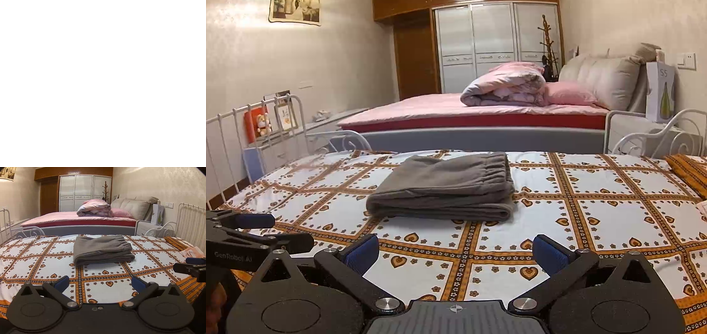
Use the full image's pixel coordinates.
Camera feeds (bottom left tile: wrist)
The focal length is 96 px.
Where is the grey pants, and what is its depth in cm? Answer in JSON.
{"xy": [103, 249], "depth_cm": 39.3}
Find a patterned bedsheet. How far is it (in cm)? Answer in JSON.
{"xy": [38, 259], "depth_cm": 40.4}
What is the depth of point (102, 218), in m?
1.313
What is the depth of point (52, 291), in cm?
7.4
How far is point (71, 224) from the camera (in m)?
1.248
